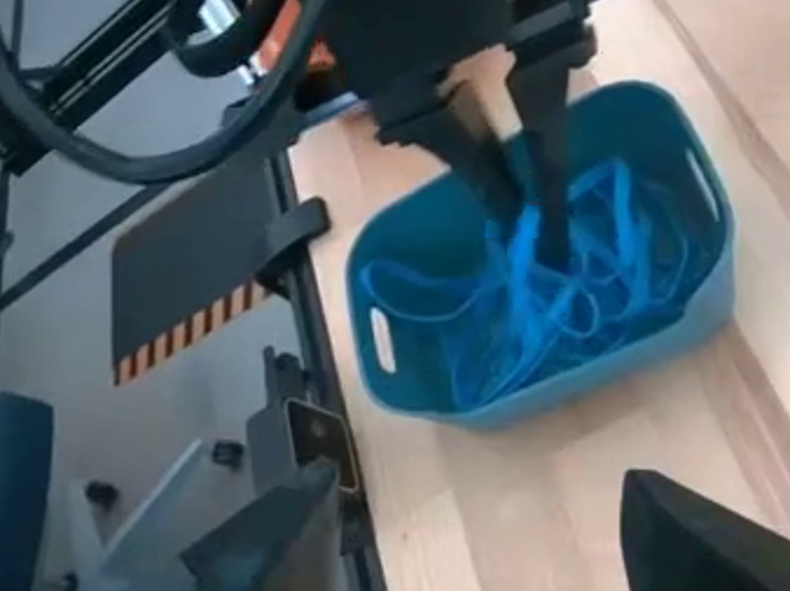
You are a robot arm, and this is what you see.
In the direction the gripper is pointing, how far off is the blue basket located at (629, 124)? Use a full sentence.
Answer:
The remaining forward travel before the fingers are even with the blue basket located at (629, 124) is 8.7 in.
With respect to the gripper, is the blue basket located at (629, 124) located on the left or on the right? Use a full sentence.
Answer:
With the gripper as reference, the blue basket located at (629, 124) sits to the right.
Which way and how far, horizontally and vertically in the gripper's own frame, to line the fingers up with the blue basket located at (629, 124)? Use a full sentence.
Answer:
Aligning the claw with the blue basket located at (629, 124) in the gripper frame takes 2.9 in to the right and 1.5 in up.
